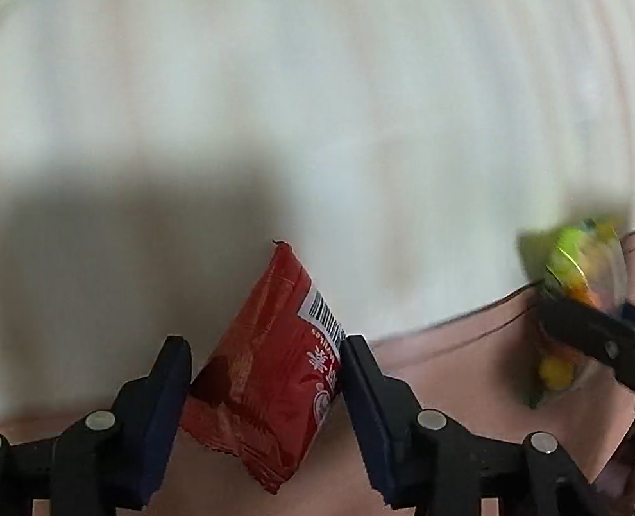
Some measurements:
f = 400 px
Which has the larger distance to the camera, pixel (540, 382) or the point located at (260, 95)? pixel (540, 382)
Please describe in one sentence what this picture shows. A black two-fingered gripper is positioned around a glossy wrapped item bearing a barcode, while a second black gripper at the right is beside a clear item with colourful contents, against a pale streaked backdrop and a pinkish surface.
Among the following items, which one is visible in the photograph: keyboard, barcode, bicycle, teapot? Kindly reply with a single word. Barcode
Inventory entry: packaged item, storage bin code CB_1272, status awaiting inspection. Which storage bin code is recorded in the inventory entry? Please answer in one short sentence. The recorded storage bin code is CB_1272.
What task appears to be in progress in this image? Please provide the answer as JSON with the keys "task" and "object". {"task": "grasping or handling an item with a gripper", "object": "red packet"}
Looking at this photo, what's the depth of the red snack packet located at (270, 371) in millimeters? Just the number. 89
